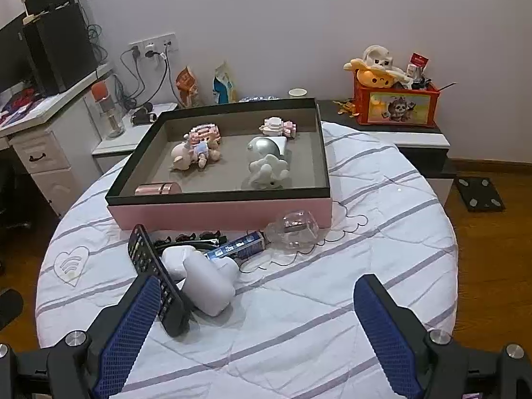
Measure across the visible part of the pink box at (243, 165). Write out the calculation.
Actual size ~ 29.7 cm
Edges: (120, 170), (326, 162)
Apparent size = sqrt((326 - 120)**2 + (170 - 162)**2) = 206 px
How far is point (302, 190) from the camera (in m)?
0.310
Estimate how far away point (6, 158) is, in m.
1.415
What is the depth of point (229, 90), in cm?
119.9
